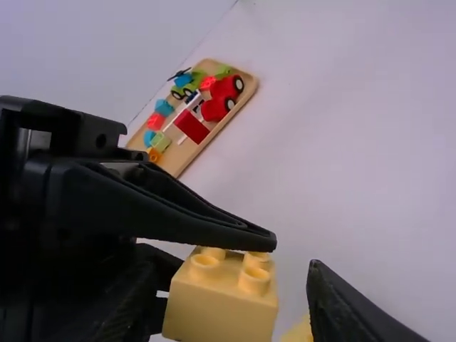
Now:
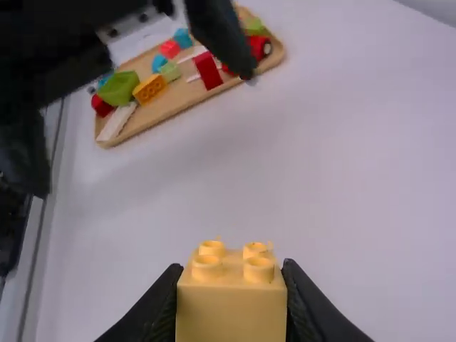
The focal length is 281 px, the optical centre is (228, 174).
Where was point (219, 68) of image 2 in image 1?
[202, 119]
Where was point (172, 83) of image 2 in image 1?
[165, 150]
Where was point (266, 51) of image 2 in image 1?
[239, 87]
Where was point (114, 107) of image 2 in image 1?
hidden
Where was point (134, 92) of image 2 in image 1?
hidden
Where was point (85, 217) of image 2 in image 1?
hidden
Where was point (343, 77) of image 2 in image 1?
[318, 80]
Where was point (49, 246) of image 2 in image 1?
out of view
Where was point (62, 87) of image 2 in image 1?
moved
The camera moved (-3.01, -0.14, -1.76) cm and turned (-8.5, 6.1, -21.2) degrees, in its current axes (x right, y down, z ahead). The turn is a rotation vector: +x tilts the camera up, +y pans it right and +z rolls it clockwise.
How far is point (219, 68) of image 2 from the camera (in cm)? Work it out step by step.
Match in image 1: (202, 119)
Lens distortion: small
Without the rotation = (202, 119) rotated by (8.5, -6.1, 21.2) degrees = (201, 62)
Shift in x = 201 − 219 = -18 px
Pixels from centre = 201 − 228 = -27 px
Depth = (focal length × move right − pixels from centre × move ahead) / shift = (281 × (-3.01) − (-27) × (-1.76)) / (-18) = (-845.81 − 47.52) / (-18) = -893.33 / (-18) = 49.6 cm
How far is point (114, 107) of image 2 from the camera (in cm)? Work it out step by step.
Match in image 1: hidden, so can't triangulate
Depth by eye ≈ 54.6 cm
